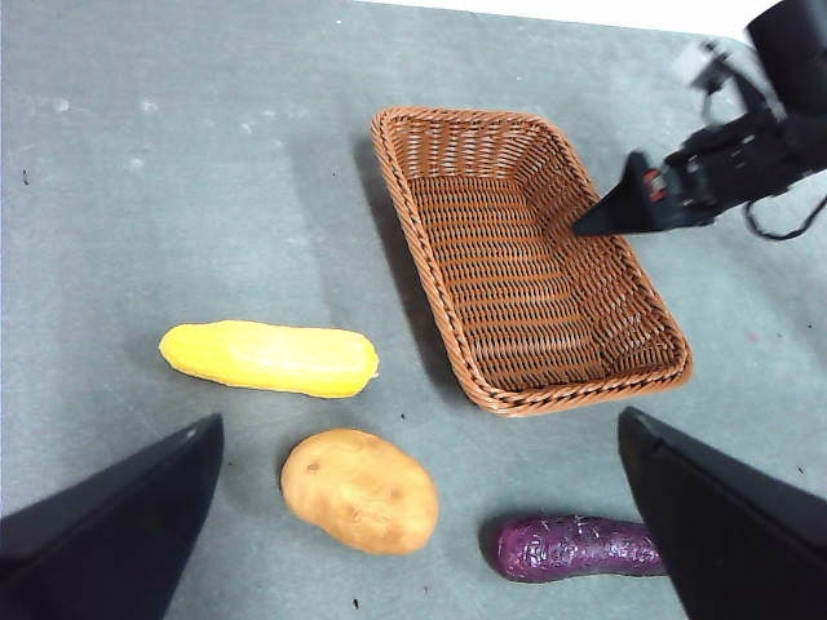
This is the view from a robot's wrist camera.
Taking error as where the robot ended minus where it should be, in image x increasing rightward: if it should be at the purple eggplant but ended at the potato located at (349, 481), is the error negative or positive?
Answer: negative
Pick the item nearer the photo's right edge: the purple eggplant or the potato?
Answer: the purple eggplant
